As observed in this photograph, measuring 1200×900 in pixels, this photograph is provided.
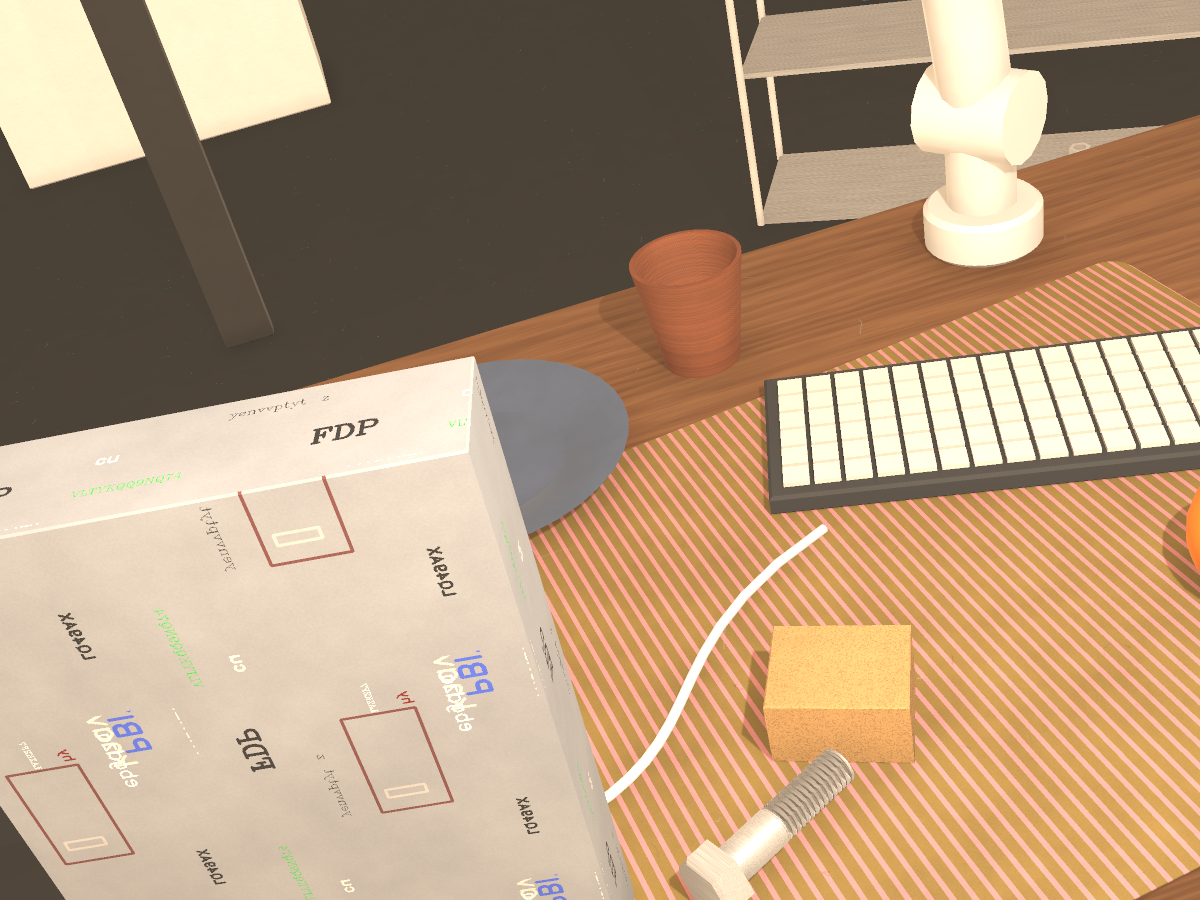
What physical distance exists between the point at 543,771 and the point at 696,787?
0.20m

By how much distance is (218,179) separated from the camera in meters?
3.13

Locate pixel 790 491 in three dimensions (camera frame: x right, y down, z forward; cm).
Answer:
(11.6, 2.5, 84.7)

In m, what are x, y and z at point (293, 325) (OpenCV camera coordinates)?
(-0.553, -0.225, 2.509)

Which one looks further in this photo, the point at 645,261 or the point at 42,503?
the point at 645,261

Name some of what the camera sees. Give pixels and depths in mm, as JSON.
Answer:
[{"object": "box", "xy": [841, 693], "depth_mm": 675}, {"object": "keyboard", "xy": [985, 422], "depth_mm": 858}]

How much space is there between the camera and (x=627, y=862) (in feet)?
2.20

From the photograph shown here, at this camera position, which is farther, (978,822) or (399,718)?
(978,822)

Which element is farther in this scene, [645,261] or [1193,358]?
[645,261]

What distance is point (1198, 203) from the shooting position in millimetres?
1045

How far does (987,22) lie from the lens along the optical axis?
3.043 feet

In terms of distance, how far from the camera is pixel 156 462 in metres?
0.46

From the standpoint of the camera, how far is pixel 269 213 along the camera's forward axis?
9.595 feet

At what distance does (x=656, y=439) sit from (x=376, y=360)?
58.20 inches

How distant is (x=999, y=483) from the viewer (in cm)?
82.6

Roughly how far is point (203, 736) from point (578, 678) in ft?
0.99

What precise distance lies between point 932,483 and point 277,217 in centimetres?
230.2

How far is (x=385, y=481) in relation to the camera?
0.44 meters
